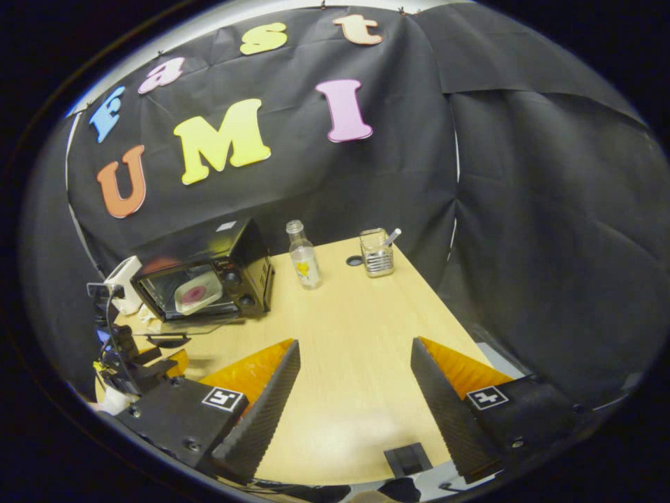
- What distance is the spot at pixel (497, 124) from the camera at?
A: 175.6 cm
B: 50.7 cm
C: 94.3 cm
- B: 50.7 cm
- Along the viewing direction, how far away is the spot at pixel (366, 226)?
A: 132.6 cm
B: 87.9 cm
C: 58.3 cm
- B: 87.9 cm
- Tell me the distance from the viewpoint to the spot at pixel (375, 304).
A: 48.3 cm
B: 24.6 cm
- A: 48.3 cm
- The spot at pixel (321, 310) vs the spot at pixel (506, 314), which is nearer the lens?
A: the spot at pixel (321, 310)
B: the spot at pixel (506, 314)
- A: the spot at pixel (321, 310)
- Using depth, how far is the spot at pixel (506, 314) from the spot at pixel (502, 341)?
A: 11.7 cm
B: 16.7 cm
C: 8.2 cm
- B: 16.7 cm
- So how far is the spot at pixel (375, 304) from the spot at pixel (321, 310)?
A: 3.3 cm
B: 12.6 cm
C: 6.5 cm
- B: 12.6 cm
- Give me the depth of the spot at pixel (234, 151).
A: 68.6 cm
B: 134.8 cm
- A: 68.6 cm
- Depth of the spot at pixel (502, 341) from the viewer?
A: 72.2 cm
B: 182.9 cm
C: 114.9 cm
- A: 72.2 cm
